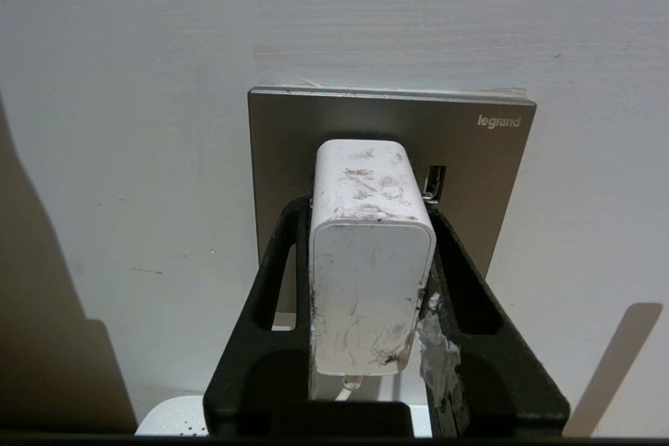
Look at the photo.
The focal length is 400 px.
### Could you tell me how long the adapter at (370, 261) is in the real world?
That's around 2.8 inches.

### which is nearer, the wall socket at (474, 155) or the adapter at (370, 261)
the adapter

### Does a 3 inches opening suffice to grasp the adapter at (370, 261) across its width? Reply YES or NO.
YES

